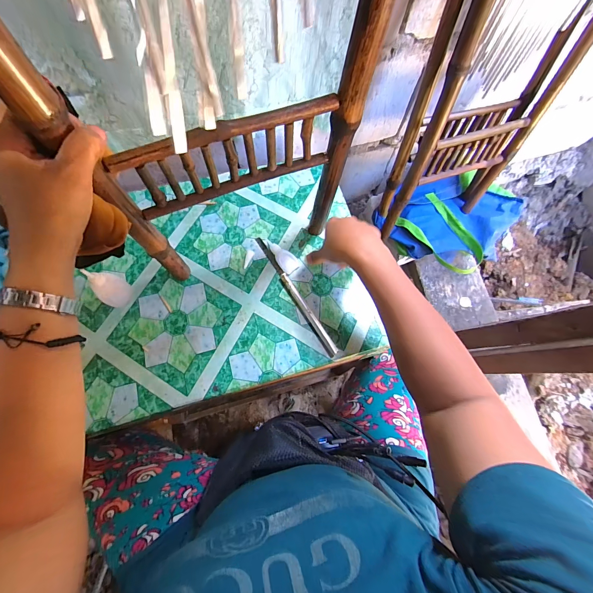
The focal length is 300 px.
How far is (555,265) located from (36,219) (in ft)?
4.740

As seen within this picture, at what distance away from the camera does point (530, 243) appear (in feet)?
3.762

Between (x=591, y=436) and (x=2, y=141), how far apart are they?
1.393 metres

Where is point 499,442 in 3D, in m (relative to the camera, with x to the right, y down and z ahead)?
(0.185, 0.133, 0.271)

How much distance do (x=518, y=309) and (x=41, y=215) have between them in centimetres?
123.5

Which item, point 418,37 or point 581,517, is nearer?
point 581,517

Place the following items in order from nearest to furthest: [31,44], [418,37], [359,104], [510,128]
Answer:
[359,104], [31,44], [418,37], [510,128]

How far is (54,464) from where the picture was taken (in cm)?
24.0

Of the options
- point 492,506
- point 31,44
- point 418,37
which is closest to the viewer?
point 492,506

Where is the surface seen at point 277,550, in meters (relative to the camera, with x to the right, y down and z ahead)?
(-0.016, 0.210, 0.245)

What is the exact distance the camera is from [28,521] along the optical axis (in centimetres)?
22.4

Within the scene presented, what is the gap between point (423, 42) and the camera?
0.541m

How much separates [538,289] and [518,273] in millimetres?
85

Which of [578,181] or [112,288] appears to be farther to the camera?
[578,181]

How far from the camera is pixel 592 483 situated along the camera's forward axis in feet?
2.898

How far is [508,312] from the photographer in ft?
3.296

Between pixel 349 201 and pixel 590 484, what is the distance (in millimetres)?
1113

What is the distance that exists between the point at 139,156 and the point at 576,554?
0.422m

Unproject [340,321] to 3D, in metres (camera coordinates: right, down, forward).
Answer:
(0.072, 0.041, 0.485)

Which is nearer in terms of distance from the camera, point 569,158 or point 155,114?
point 155,114

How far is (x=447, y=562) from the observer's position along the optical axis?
218mm

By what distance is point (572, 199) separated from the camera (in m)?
1.126

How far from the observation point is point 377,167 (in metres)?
0.817
